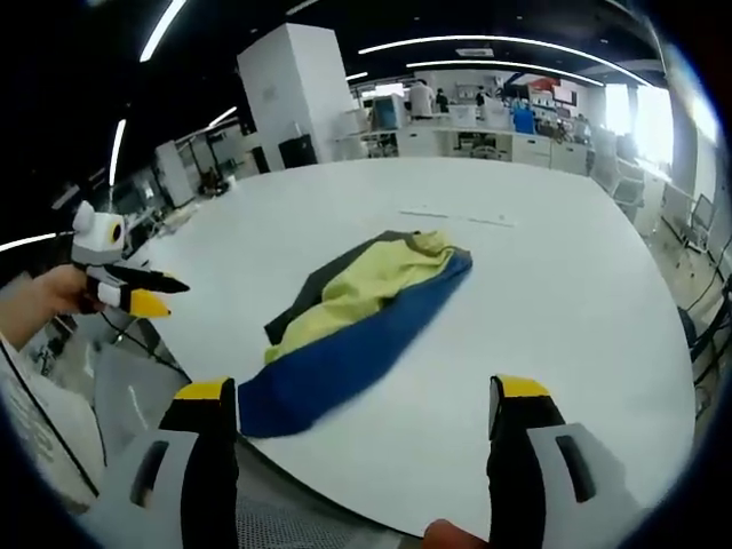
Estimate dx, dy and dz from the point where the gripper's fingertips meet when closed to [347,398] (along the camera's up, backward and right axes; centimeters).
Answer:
(-8.9, -12.9, -2.7)

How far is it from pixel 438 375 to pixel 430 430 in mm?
69

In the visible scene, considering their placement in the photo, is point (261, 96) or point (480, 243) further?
point (261, 96)

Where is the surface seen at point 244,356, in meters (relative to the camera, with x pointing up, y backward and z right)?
(-0.127, -0.334, -0.183)

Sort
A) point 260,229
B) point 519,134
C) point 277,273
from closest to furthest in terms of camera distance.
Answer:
point 277,273 < point 260,229 < point 519,134

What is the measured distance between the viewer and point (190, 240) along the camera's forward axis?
852mm

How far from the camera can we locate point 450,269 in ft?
1.240

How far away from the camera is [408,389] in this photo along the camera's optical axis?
0.252 metres

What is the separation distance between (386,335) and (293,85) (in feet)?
10.335

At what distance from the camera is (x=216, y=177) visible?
7.068m

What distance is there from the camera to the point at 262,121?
2.703 meters

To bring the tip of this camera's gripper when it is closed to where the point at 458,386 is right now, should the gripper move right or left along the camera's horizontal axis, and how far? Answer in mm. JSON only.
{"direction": "right", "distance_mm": 99}

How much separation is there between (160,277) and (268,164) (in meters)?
3.533

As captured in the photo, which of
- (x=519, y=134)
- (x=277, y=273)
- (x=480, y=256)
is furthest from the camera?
(x=519, y=134)

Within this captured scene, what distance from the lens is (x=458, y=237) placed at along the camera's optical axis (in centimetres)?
46.7

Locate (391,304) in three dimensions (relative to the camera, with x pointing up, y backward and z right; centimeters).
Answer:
(-4.0, -32.5, 4.2)

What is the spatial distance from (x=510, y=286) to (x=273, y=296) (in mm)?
416

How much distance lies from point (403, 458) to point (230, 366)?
11.11 inches

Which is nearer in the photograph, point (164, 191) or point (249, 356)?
point (249, 356)

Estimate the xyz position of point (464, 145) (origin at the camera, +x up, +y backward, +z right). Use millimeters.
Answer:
(2596, -4039, 2085)

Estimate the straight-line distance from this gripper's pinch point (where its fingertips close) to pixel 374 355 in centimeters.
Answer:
16.0

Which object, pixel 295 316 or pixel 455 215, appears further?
pixel 455 215

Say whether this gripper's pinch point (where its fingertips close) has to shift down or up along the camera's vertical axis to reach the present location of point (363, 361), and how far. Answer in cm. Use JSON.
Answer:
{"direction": "down", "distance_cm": 4.9}

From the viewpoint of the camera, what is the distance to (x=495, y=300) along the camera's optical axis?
0.321 meters

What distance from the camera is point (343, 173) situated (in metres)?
1.011

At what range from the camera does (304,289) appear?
0.417 meters

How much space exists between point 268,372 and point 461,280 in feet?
1.037
